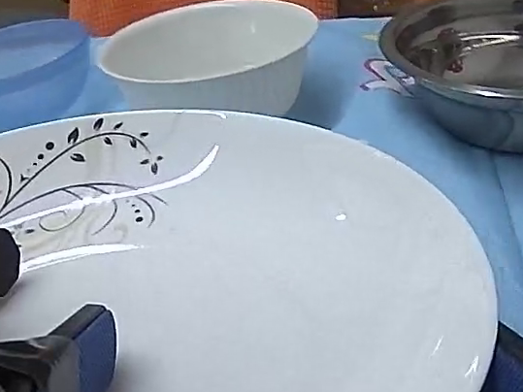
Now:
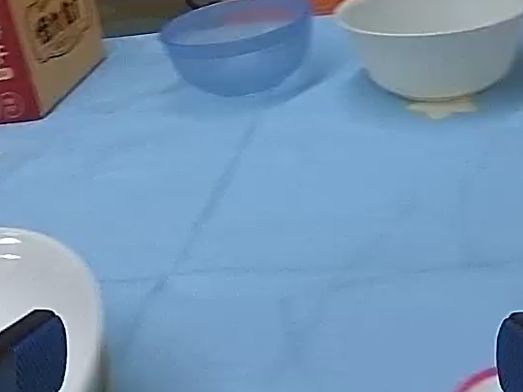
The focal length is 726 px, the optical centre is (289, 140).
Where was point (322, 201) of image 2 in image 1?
hidden
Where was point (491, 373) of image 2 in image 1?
out of view
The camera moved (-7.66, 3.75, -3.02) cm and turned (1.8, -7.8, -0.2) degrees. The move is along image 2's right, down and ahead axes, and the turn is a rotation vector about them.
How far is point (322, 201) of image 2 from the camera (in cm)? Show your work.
In image 1: hidden, so can't triangulate
Depth ≈ 32.9 cm
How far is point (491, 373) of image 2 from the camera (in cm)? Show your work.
In image 1: out of view, so can't triangulate
Depth ≈ 21.4 cm
